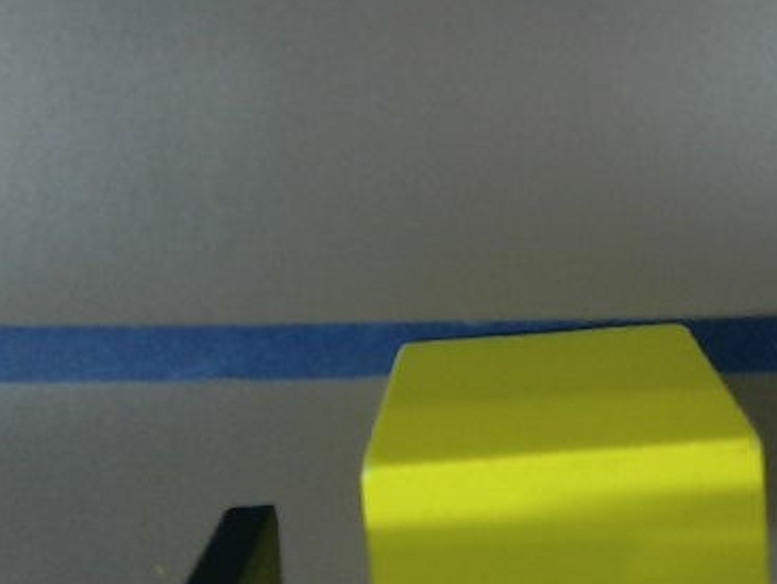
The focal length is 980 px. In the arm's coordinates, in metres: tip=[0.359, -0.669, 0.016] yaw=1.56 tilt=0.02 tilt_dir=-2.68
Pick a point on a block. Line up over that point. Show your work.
Block: pixel (563, 485)
Going straight down, the gripper lands at: (572, 522)
Offset right in the picture ≈ -0.003 m
Offset up in the picture ≈ 0.023 m
Picture right, in the arm's axes = (cos(yaw), sin(yaw)) = (cos(1.56), sin(1.56)) = (0.011, 1.000)
Picture up, in the arm's axes = (-sin(yaw), cos(yaw)) = (-1.000, 0.011)
Move = offset right × picture right + offset up × picture up = -0.003 × (0.011, 1.000) + 0.023 × (-1.000, 0.011) = (-0.023, -0.003) m
Goal = tip + move = (0.359, -0.669) + (-0.023, -0.003) = (0.336, -0.672) m
Distance to move = √((-0.023)² + (-0.003)²) = 0.023 m
Already lined up (within 0.02 m)? 0.023 ≥ 0.02, so no
